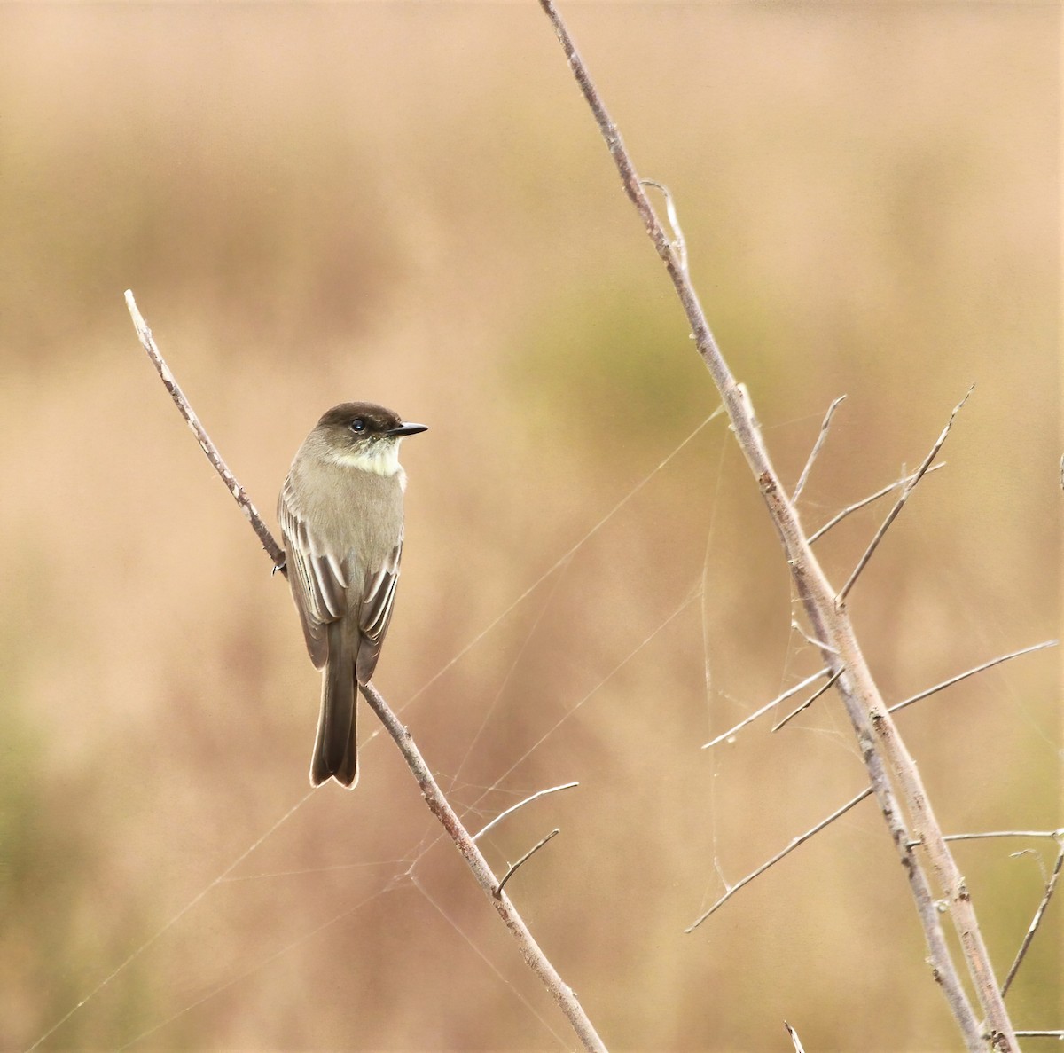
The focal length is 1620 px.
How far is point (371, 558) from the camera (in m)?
0.788
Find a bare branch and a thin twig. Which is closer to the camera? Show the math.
Bare branch: pixel (484, 872), depth ≈ 55.7 cm
Thin twig: pixel (204, 436), depth ≈ 64.4 cm
Comparison: 55.7 < 64.4
Closer: bare branch
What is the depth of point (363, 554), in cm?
78.7
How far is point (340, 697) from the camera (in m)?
0.738
